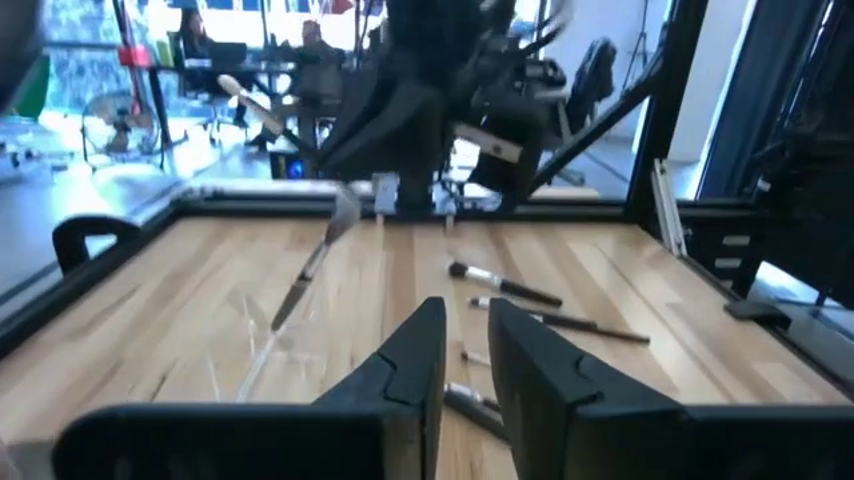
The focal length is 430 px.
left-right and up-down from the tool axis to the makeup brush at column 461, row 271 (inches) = 1.0 to the right, then 6.0 down
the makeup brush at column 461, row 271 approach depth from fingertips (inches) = 15.0
